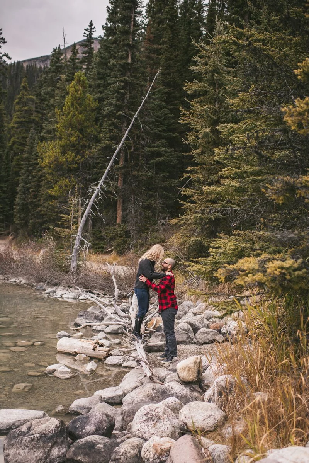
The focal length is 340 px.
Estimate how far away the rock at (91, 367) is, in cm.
612.5
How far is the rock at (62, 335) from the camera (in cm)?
818.0
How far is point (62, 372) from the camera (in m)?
5.824
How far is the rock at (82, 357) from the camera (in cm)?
670.7
